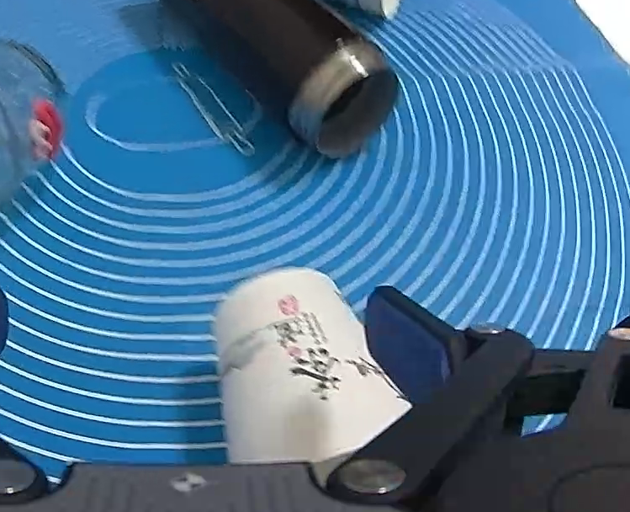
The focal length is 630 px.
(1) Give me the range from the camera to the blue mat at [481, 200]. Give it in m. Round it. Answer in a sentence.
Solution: Along the camera's viewing axis, the blue mat at [481, 200] is 0.33 m out.
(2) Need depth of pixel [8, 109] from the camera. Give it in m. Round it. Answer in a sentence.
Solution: In this image, the depth of pixel [8, 109] is roughly 0.24 m.
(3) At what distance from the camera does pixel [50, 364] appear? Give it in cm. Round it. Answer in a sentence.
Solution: Seen from the camera, pixel [50, 364] lies at a depth of 24 cm.
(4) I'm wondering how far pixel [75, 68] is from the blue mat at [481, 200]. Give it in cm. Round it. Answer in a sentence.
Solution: distance from the blue mat at [481, 200] to pixel [75, 68] is roughly 25 cm
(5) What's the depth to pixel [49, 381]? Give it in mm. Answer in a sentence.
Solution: Relative to the camera, pixel [49, 381] sits at a depth of 239 mm.
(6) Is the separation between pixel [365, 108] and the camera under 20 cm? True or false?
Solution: false
